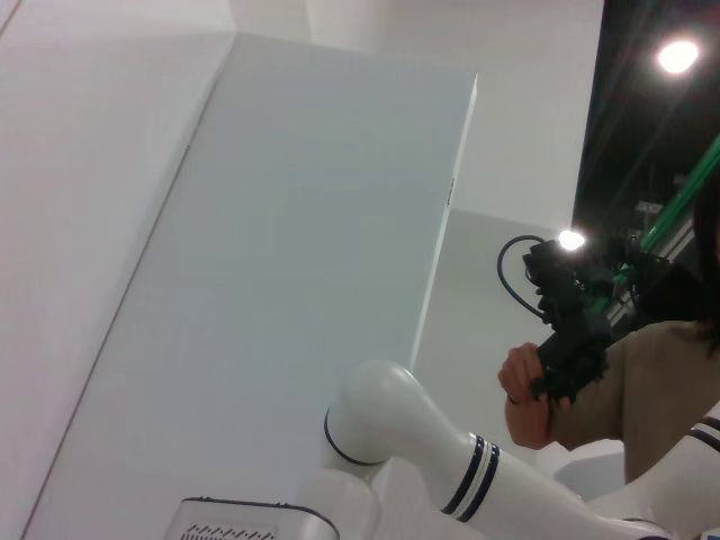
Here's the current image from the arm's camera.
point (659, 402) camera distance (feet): 3.2
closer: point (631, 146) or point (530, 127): point (530, 127)
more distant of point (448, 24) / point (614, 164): point (614, 164)
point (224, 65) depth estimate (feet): 3.5
